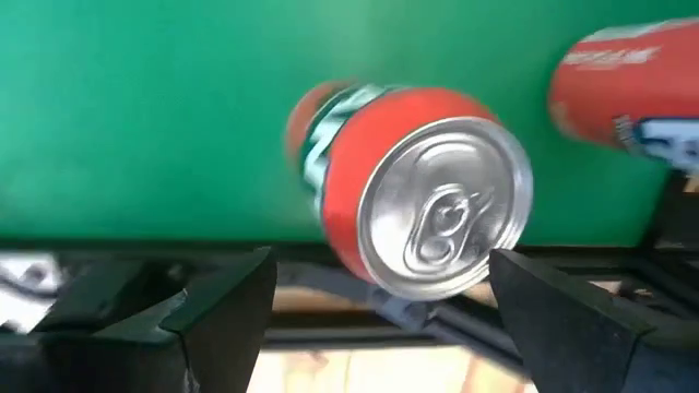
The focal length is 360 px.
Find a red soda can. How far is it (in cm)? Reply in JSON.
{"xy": [411, 163], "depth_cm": 9.8}
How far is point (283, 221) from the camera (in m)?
0.223
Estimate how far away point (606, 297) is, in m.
0.072
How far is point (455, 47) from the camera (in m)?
0.197
